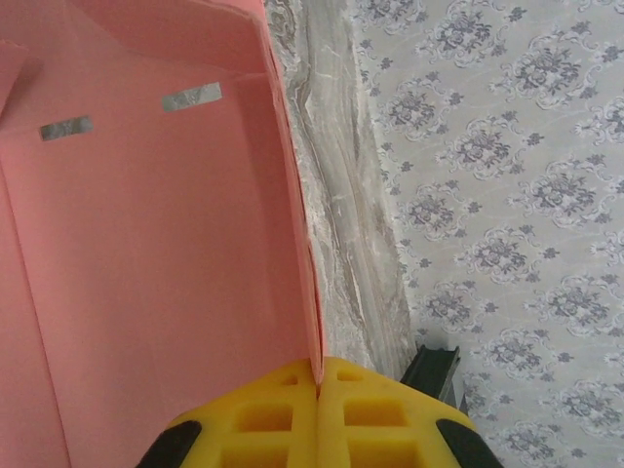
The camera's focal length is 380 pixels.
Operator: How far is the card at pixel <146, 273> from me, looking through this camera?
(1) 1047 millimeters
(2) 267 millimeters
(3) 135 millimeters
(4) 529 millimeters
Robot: (3) 135 millimeters
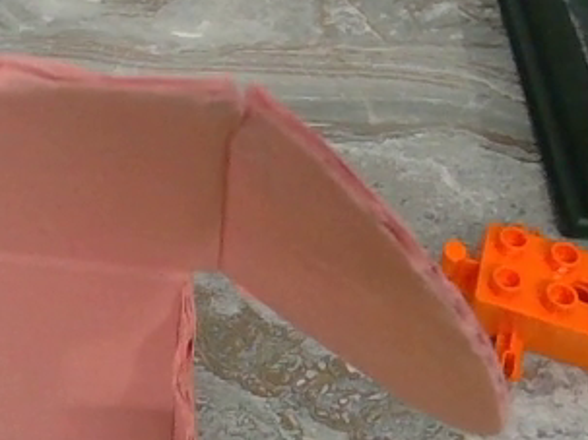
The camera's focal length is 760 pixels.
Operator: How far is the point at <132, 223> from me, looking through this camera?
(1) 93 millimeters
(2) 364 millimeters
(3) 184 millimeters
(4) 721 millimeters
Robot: (1) 93 millimeters
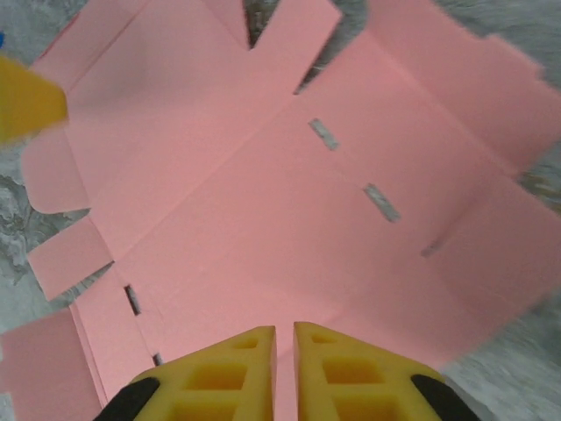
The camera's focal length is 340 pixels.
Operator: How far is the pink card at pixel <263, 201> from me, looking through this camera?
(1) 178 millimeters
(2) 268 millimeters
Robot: (1) 178 millimeters
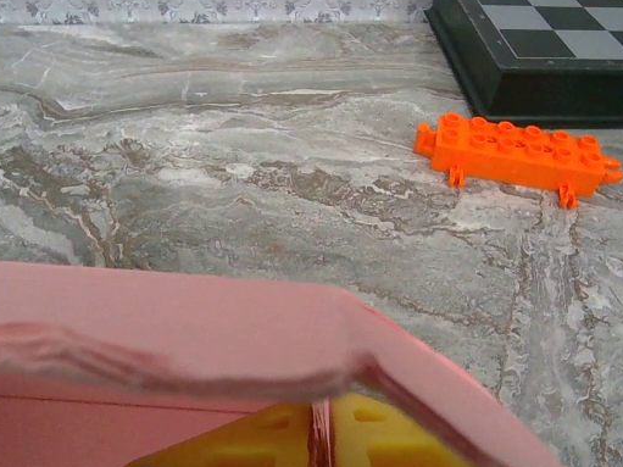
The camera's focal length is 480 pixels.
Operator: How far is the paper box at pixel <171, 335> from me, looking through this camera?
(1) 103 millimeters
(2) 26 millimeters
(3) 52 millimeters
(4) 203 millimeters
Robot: (3) 52 millimeters
